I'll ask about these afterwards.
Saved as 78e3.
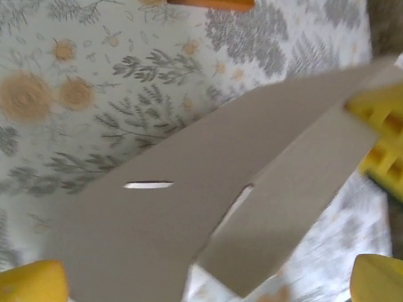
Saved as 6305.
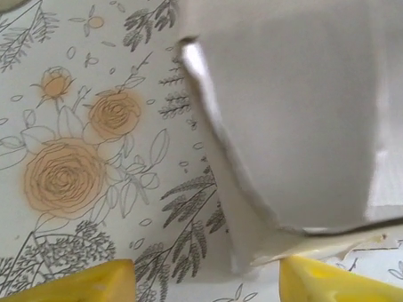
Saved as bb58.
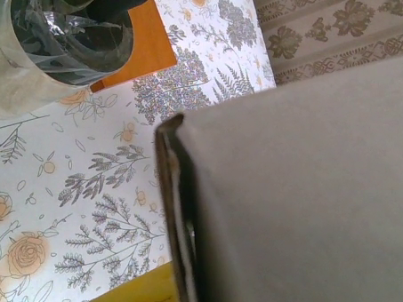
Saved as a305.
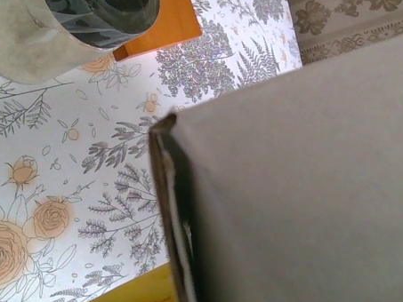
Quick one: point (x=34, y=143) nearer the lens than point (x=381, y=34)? Yes.
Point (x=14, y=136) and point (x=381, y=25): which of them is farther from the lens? Point (x=381, y=25).
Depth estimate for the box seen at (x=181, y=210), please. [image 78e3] 14.0 cm.
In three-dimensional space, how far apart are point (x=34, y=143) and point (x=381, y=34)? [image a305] 62.4 cm.
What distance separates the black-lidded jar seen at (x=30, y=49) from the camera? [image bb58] 16.9 cm.
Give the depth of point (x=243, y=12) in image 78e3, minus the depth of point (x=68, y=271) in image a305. 18.4 cm.
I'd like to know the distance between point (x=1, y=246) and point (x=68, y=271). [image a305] 5.3 cm.
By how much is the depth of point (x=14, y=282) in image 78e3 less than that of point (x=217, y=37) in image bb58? 44.6 cm.
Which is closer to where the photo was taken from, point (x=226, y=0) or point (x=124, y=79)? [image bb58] Point (x=124, y=79).
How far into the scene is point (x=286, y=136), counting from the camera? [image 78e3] 16.6 cm.
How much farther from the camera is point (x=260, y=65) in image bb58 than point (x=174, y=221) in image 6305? 47.9 cm.
